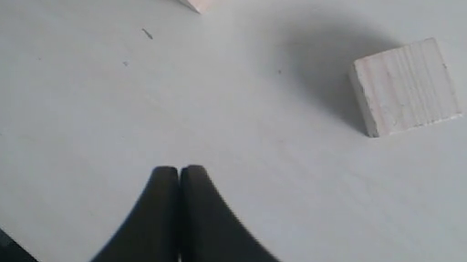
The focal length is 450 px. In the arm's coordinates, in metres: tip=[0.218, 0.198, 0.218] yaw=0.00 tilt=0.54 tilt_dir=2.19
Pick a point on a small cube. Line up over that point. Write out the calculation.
Small cube: pixel (403, 85)
Spot straight below the gripper: (271, 142)
Error right in the picture ≈ 0.084 m
Error up in the picture ≈ 0.042 m
Picture right, in the arm's axes = (cos(yaw), sin(yaw)) = (cos(0.00), sin(0.00)) = (1.000, 0.000)
Picture up, in the arm's axes = (-sin(yaw), cos(yaw)) = (0.000, 1.000)
Move = error right × picture right + error up × picture up = 0.084 × (1.000, 0.000) + 0.042 × (0.000, 1.000) = (0.084, 0.042) m
Target = tip + move = (0.218, 0.198) + (0.084, 0.042) = (0.302, 0.240) m
Distance to move = √(0.084² + 0.042²) = 0.094 m
Already lined up (within 0.02 m)? 0.094 ≥ 0.02, so no
